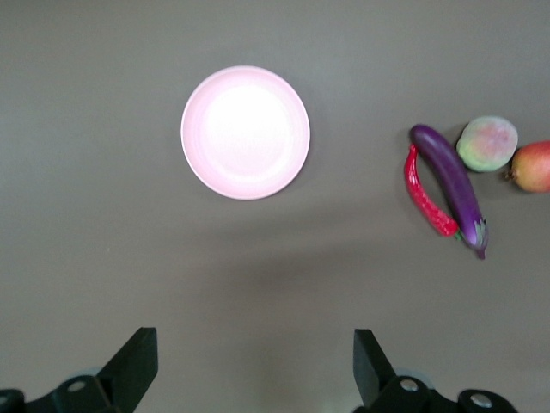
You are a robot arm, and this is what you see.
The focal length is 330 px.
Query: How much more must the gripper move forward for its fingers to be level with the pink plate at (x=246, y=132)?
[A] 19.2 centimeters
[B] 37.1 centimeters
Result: [B]
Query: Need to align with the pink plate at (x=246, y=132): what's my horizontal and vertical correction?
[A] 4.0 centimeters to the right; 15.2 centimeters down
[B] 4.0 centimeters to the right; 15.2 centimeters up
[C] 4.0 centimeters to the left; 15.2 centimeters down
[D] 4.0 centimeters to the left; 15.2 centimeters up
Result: [D]
